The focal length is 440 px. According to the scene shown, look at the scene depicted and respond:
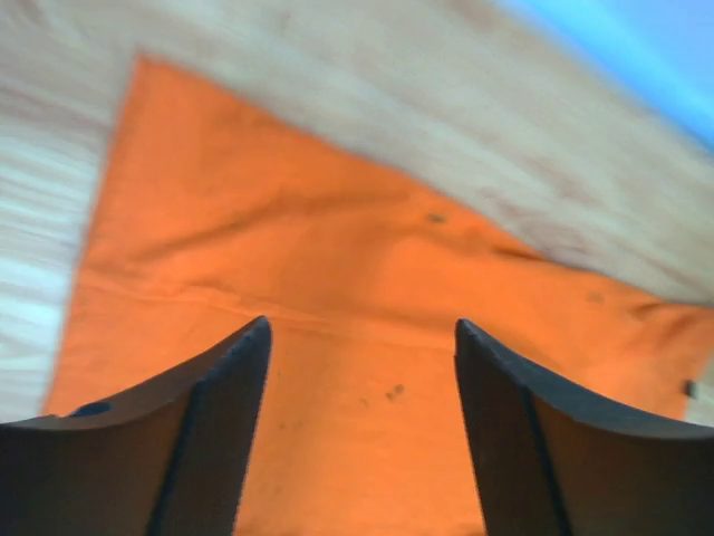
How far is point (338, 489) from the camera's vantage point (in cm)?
35.8

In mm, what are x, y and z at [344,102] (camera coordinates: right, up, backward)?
(-14, 115, -297)

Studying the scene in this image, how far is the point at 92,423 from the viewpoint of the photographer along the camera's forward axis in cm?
6.1

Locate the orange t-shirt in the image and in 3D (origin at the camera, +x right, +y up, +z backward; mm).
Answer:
(335, 279), at (-21, -6, -319)

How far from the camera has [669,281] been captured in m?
0.46

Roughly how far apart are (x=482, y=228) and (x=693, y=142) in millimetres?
257

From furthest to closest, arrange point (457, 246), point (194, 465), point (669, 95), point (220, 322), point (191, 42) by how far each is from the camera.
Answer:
point (669, 95), point (457, 246), point (220, 322), point (191, 42), point (194, 465)

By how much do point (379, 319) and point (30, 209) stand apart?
234 mm

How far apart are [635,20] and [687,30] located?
3.7 centimetres

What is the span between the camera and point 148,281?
0.28m

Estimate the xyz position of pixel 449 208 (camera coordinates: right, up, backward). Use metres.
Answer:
(0.066, 0.049, -0.343)

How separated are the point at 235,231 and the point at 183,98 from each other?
8.6 centimetres

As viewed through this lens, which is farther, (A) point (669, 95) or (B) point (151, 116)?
(A) point (669, 95)

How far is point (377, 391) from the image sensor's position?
351 mm

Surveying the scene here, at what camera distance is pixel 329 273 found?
0.32m

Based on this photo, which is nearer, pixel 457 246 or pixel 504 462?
pixel 504 462

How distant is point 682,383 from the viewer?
49.8 centimetres

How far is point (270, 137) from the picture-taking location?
0.28m
